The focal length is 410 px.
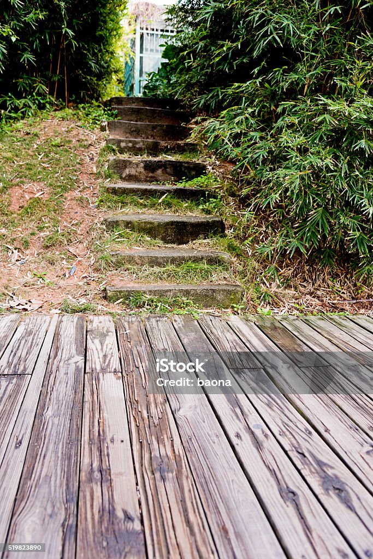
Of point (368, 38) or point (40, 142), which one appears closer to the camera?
point (368, 38)

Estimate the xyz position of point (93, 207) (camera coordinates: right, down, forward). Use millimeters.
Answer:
(-688, -529, 3025)

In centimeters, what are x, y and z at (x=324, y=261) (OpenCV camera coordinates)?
(89, -11, 265)

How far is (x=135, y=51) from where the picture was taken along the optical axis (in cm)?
673

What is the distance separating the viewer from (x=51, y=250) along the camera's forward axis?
2.71m

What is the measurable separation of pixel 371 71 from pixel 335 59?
0.23 m

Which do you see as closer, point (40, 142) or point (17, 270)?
point (17, 270)

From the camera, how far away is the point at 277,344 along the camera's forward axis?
196 cm

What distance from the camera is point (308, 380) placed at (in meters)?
1.63

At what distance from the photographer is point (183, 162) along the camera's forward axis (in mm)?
3377

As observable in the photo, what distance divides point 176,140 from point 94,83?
4.87ft

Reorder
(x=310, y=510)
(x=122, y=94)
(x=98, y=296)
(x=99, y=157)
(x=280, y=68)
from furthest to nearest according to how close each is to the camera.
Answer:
(x=122, y=94) → (x=99, y=157) → (x=280, y=68) → (x=98, y=296) → (x=310, y=510)

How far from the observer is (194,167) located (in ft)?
11.1

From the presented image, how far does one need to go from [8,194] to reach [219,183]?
1.60 meters

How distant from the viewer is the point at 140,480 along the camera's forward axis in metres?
1.05

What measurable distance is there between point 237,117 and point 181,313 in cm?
151

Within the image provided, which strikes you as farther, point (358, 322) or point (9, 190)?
point (9, 190)

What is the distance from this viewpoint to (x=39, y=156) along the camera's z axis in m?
3.45

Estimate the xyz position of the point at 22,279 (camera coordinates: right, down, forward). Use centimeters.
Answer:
(-97, 0, 244)

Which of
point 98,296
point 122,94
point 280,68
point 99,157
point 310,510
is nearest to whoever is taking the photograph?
point 310,510

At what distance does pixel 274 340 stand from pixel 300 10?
6.86 ft

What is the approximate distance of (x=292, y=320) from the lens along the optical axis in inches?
91.6

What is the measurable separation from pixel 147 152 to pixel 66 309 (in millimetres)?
1879
